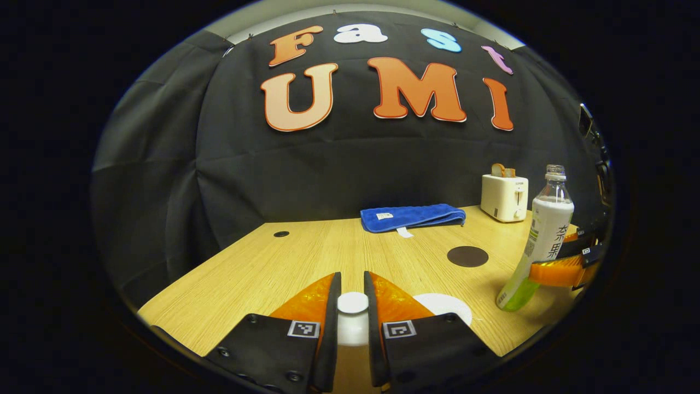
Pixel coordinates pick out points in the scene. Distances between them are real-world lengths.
The distance of the point at (222, 100) from the point at (424, 155) is about 878 millimetres.
By my estimate, the point at (222, 100) is 477 millimetres from the camera.
In this image, the depth of the point at (310, 197) is roughly 664 millimetres.
